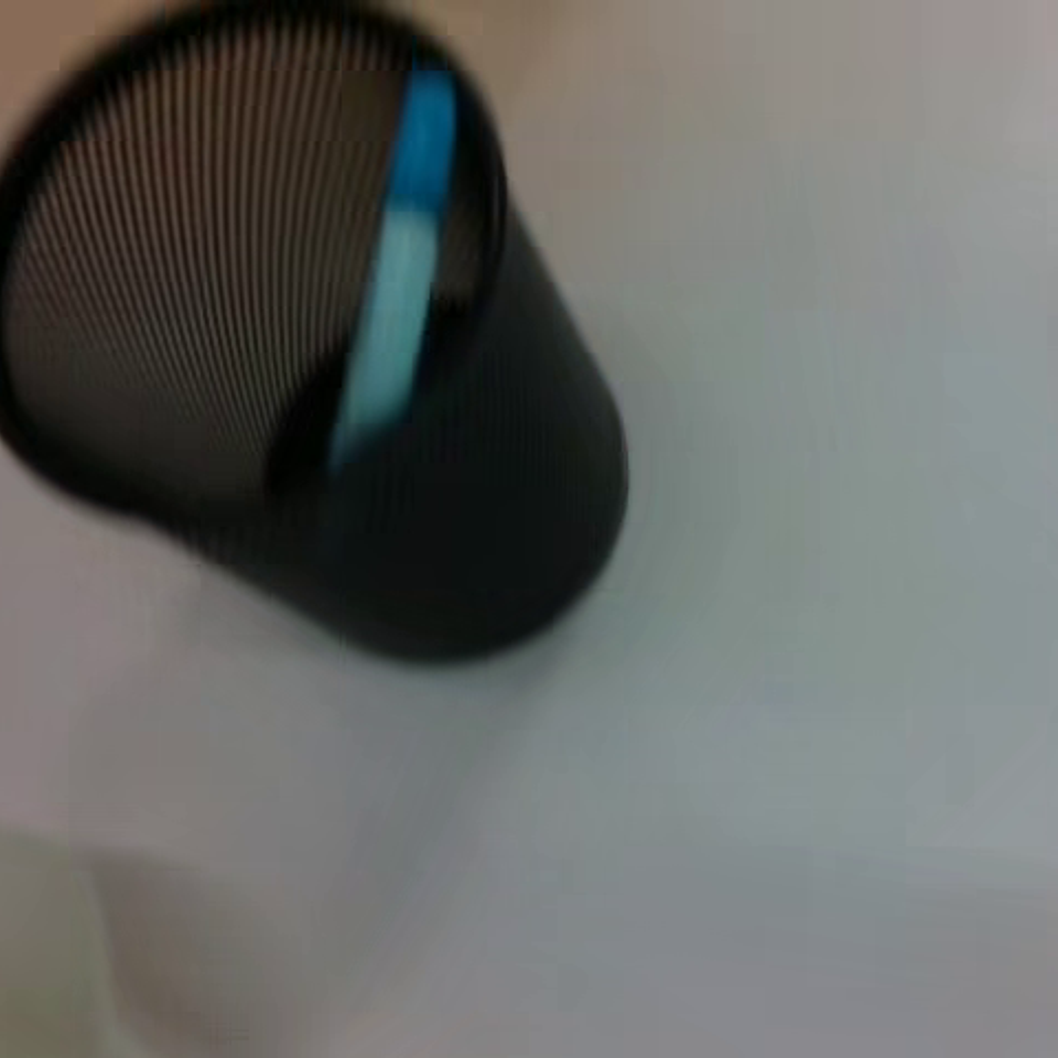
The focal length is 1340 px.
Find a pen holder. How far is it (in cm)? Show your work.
Location: (170, 263)
Opposite edges: (18, 143), (625, 459)
Size in pixels = sqrt((625 - 18)^2 + (459 - 143)^2) = 684 px
True size: about 12.2 cm
Depth = focal length * true size / size in pixels = 1340 * 12.2 / 684 = 23.9 cm
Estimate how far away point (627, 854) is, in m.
0.26
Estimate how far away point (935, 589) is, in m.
0.26
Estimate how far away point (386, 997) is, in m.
0.26
